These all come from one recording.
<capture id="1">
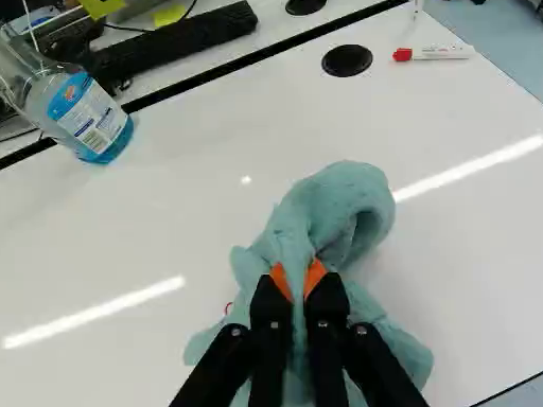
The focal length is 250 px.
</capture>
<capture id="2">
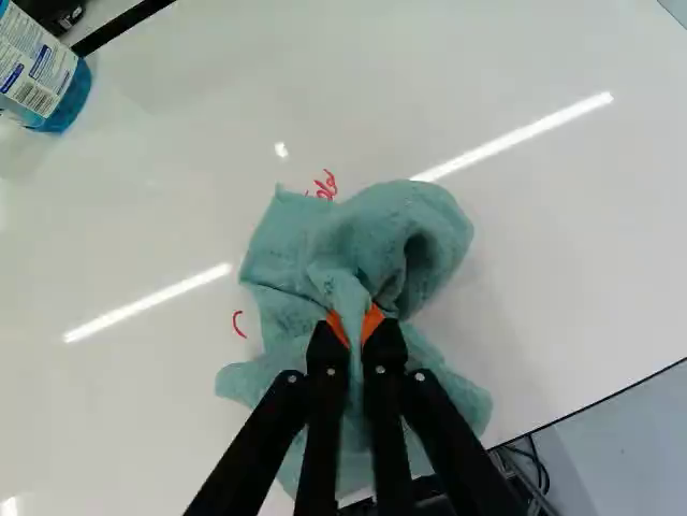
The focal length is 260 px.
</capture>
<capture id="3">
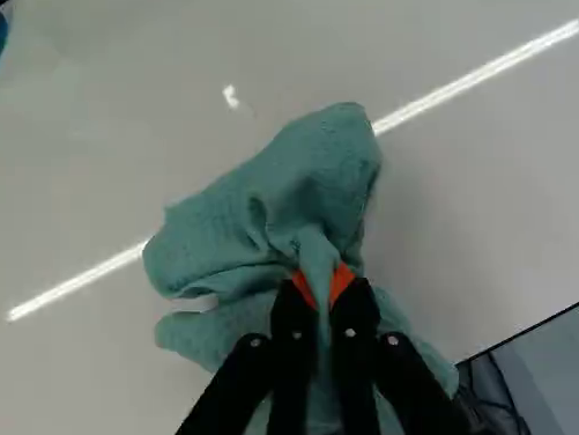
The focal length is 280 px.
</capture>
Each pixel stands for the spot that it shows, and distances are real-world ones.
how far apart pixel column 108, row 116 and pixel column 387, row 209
~11.4 inches.
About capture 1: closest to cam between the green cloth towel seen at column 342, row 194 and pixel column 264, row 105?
The green cloth towel seen at column 342, row 194.
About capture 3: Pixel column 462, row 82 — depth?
~8.3 inches.
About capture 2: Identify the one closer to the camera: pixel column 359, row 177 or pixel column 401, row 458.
Pixel column 401, row 458.
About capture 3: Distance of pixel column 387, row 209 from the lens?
~8.1 inches.
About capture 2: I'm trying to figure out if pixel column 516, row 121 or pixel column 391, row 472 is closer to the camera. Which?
Pixel column 391, row 472.
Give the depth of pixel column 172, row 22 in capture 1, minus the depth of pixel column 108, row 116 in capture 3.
14.3 inches.
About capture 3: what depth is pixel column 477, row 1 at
~8.7 inches.
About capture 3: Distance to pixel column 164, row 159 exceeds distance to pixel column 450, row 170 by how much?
~2.8 inches.
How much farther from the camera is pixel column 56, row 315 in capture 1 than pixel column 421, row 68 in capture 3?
4.6 inches.
